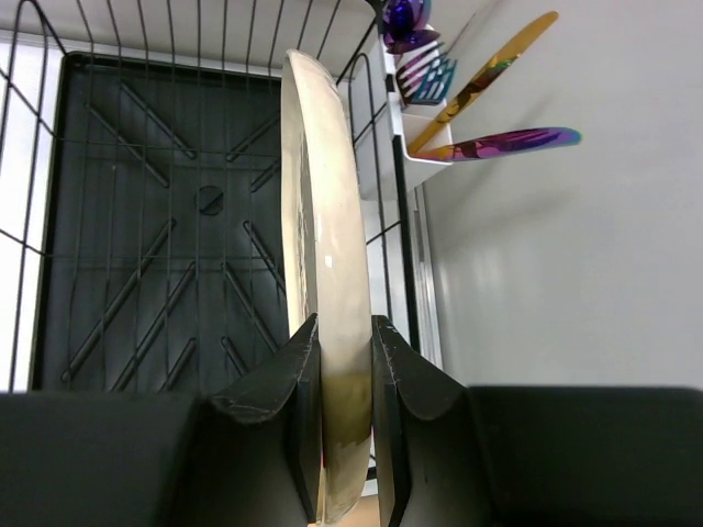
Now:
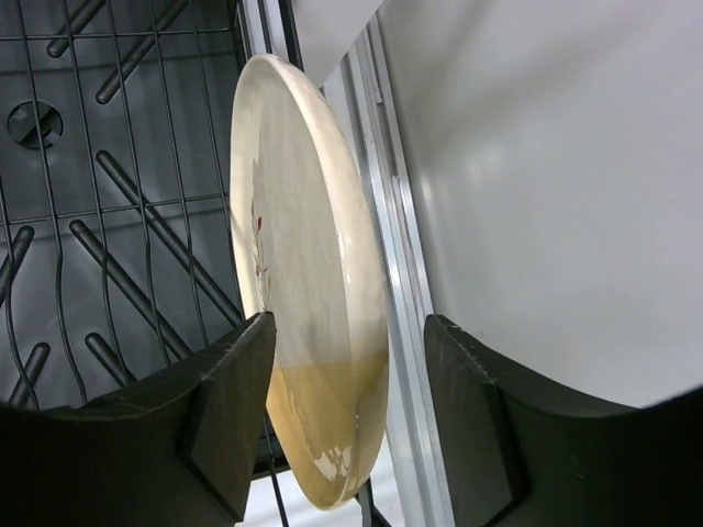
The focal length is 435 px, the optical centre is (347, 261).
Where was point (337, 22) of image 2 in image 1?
[417, 173]
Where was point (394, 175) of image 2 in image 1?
[422, 260]
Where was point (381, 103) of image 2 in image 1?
[417, 211]
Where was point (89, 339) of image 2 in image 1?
[223, 340]
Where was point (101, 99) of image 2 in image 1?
[252, 189]
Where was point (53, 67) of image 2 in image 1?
[226, 167]
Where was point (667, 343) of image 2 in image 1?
[590, 372]
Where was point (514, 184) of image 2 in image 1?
[505, 274]
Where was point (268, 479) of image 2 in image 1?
hidden
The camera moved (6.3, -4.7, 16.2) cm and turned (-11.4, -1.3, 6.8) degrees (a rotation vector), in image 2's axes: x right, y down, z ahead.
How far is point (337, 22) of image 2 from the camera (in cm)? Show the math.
Match in image 1: (417, 173)
Lens distortion: small
With the camera's turn undone = (417, 173) rotated by (11.4, 1.3, -6.8) degrees = (415, 68)
Parallax in x = 415 - 337 = 78 px
Pixels from centre = 415 - 347 = 68 px
Depth = (focal length * move right - pixels from centre * move ahead) / parallax = (435 * 6.3 - 68 * 16.2) / 78 = (2740.5 - 1101.6) / 78 = 1638.9 / 78 = 21.0 cm
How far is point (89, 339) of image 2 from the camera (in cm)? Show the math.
Match in image 1: (223, 340)
Lens distortion: small
With the camera's turn undone = (223, 340) rotated by (11.4, 1.3, -6.8) degrees = (241, 266)
Parallax in x = 241 - 89 = 152 px
Pixels from centre = 241 - 347 = -106 px
Depth = (focal length * move right - pixels from centre * move ahead) / parallax = (435 * 6.3 - (-106) * 16.2) / 152 = (2740.5 - (-1717.2)) / 152 = 4457.7 / 152 = 29.3 cm
